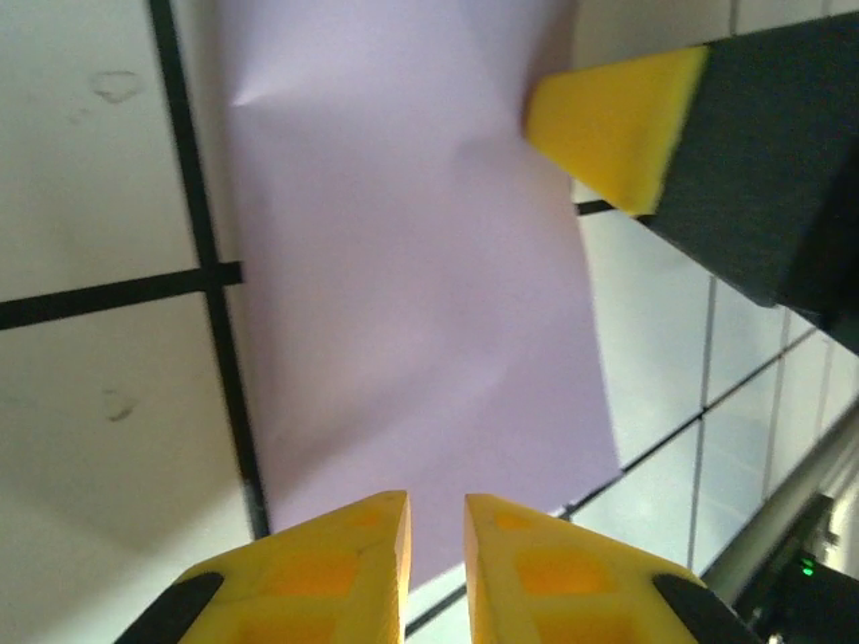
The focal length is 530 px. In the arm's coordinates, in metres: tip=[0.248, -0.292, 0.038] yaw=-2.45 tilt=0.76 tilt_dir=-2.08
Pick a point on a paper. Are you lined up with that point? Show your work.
Paper: at (403, 269)
Going straight down, the gripper lands at: (344, 461)
Error right in the image: about 0.015 m
Error up in the image: about 0.041 m
Image right, in the arm's axes = (cos(yaw), sin(yaw)) = (cos(-2.45), sin(-2.45)) = (-0.770, -0.638)
Image up, in the arm's axes = (-sin(yaw), cos(yaw)) = (0.638, -0.770)
Move = error right * image right + error up * image up = 0.015 * (-0.770, -0.638) + 0.041 * (0.638, -0.770) = (0.015, -0.041) m
New position = tip + move = (0.248, -0.292) + (0.015, -0.041) = (0.263, -0.333) m
Length of the move = sqrt(0.015^2 + (-0.041)^2) = 0.044 m
Lined up (within 0.02 m)? 0.044 >= 0.02, so no
